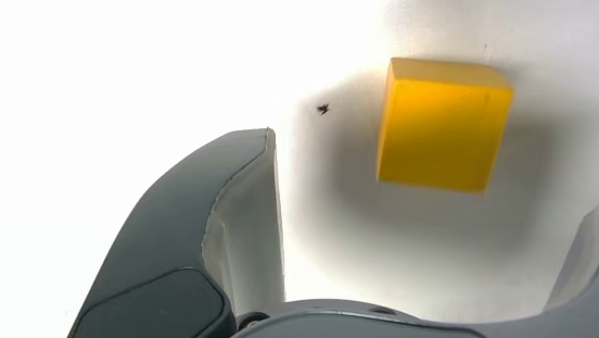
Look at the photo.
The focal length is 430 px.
Can the hand, opened 8 centimetres, get around the yellow cube at pixel (445, 125)? Answer yes or no.
Answer:
yes
Tell me how far into the scene the yellow cube at pixel (445, 125) sits, measured from the camera. [cm] A rough figure will do.
Answer:
15
